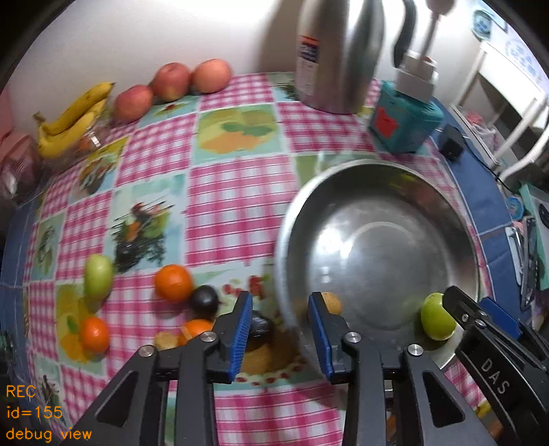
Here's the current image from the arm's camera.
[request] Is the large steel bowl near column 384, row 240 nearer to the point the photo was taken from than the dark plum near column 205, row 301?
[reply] no
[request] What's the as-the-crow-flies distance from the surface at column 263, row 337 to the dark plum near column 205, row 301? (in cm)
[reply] 5.6 cm
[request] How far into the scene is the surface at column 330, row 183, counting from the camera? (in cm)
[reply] 19.5 cm
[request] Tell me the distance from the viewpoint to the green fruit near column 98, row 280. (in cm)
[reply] 15.6 cm
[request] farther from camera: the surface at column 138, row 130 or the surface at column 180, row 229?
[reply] the surface at column 138, row 130
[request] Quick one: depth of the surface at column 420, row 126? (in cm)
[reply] 19.4 cm
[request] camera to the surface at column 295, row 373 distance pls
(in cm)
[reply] 16.1 cm
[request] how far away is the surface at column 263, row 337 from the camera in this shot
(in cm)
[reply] 16.0 cm
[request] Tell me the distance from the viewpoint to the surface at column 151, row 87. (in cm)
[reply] 26.2 cm
